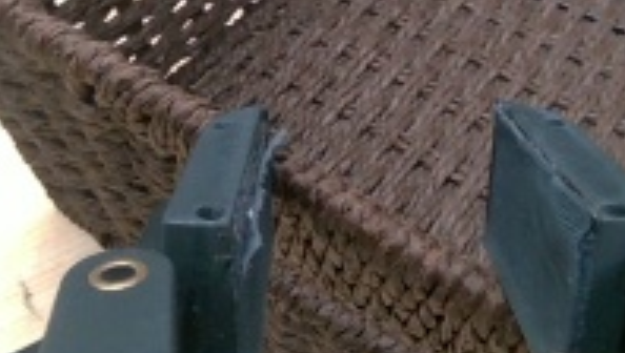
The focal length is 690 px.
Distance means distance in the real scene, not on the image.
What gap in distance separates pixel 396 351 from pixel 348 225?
0.131ft

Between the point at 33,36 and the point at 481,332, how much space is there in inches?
3.99

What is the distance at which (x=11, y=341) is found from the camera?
0.22 m

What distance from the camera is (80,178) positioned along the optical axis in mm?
197

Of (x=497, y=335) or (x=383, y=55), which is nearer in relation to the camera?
(x=497, y=335)

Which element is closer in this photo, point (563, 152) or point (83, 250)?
point (563, 152)

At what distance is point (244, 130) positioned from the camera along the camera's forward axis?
0.314 ft

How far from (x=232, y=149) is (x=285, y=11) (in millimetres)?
196

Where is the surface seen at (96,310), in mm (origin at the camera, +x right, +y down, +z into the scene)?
(-20, 13, 66)

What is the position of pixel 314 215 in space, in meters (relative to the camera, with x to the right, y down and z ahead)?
(0.000, 0.006, 0.106)

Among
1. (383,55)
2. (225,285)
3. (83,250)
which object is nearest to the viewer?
(225,285)

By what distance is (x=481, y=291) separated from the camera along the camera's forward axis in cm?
9.1

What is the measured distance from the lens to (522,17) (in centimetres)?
27.0

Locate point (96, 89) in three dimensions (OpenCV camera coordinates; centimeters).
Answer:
(-4.1, -1.7, 13.0)

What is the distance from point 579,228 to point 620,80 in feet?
0.65

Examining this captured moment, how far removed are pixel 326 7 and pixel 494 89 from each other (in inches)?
2.99

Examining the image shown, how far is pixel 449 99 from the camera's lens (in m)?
0.25

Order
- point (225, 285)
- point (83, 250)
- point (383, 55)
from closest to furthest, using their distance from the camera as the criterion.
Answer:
point (225, 285) < point (83, 250) < point (383, 55)

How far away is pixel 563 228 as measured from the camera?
0.08m

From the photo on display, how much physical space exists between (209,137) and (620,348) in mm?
57

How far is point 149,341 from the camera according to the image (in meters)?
0.06

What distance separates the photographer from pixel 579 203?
76mm

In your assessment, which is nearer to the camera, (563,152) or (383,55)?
(563,152)
